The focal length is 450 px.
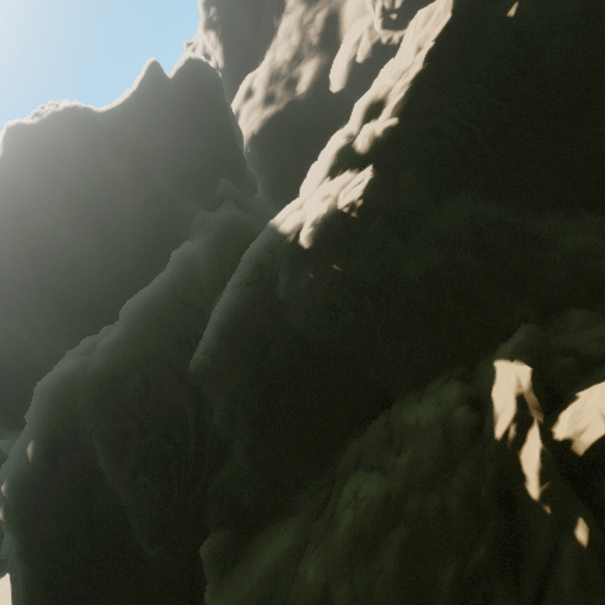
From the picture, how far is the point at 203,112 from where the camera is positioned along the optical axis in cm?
4866

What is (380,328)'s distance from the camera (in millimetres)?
20280

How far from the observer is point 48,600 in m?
23.0

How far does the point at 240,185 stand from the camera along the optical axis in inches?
1972

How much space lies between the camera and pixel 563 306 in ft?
57.5

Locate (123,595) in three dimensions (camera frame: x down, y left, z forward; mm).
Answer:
(16678, 10248, 24688)

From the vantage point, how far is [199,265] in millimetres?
31725

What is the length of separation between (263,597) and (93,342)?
59.7ft

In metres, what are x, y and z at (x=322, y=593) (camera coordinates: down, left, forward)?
(10.58, -0.62, 16.79)

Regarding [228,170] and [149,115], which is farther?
[228,170]

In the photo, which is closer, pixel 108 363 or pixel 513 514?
pixel 513 514

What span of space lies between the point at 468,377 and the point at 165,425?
1528 centimetres

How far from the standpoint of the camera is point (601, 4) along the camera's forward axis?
19.9m

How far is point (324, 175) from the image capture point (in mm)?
23969

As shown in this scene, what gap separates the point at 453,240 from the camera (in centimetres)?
2002

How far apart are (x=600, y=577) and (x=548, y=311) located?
8664 millimetres

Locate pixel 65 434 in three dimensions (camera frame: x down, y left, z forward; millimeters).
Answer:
(7267, 13096, 23252)

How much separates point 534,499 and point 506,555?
1.92 m

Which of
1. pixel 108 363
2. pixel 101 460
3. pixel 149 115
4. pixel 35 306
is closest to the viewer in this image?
pixel 101 460

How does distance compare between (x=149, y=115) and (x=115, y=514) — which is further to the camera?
(x=149, y=115)

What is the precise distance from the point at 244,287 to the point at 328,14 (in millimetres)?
73338

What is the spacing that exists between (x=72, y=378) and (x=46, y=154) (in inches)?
953

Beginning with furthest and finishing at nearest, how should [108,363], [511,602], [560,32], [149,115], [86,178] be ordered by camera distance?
[149,115]
[86,178]
[108,363]
[560,32]
[511,602]
